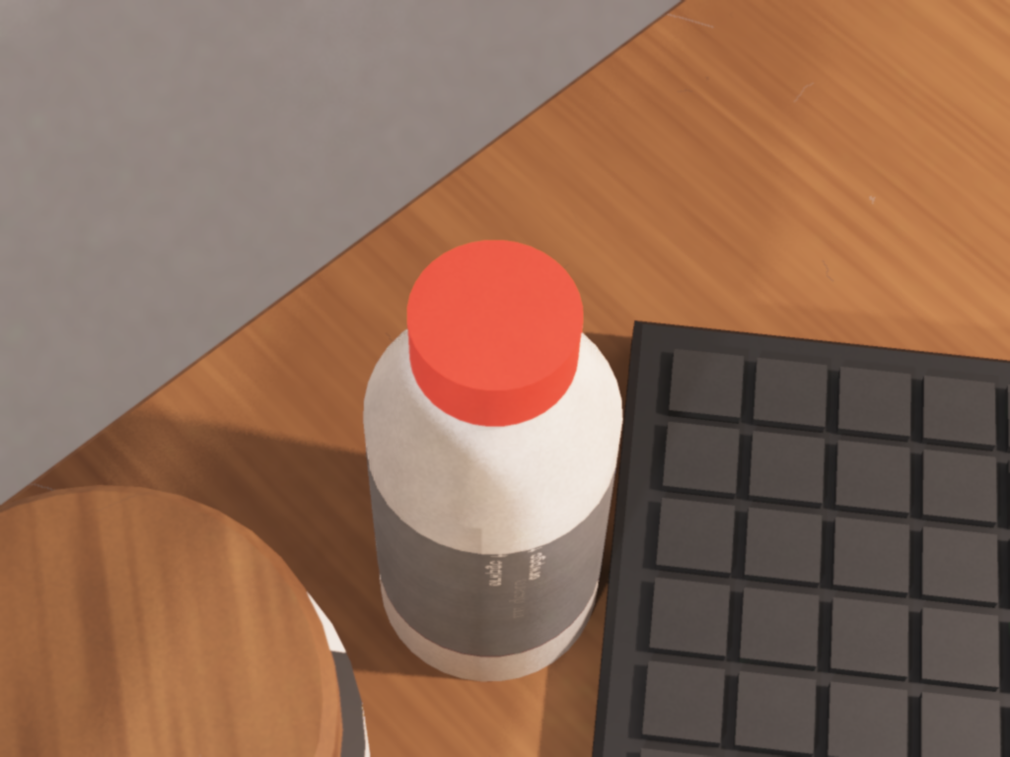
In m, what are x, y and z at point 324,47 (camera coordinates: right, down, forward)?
(-0.132, -0.242, 1.378)

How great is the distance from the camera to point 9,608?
273 mm

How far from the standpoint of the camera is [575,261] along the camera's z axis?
18.18 inches

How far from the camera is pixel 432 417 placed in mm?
330

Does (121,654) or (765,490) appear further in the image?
(765,490)

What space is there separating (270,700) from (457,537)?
84 mm

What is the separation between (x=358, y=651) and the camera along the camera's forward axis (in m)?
0.41

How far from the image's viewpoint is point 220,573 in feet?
0.91

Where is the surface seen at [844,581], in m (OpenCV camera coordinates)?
(0.073, 0.043, 0.403)

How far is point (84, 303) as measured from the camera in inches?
49.91

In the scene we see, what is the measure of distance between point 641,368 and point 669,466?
27 millimetres

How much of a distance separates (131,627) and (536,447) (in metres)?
0.09

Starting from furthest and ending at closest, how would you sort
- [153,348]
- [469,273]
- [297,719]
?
[153,348], [469,273], [297,719]

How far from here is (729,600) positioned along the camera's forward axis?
0.40 m

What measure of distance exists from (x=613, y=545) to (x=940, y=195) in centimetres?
13.4

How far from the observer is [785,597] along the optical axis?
40.1 cm

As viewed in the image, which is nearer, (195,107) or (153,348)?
(153,348)
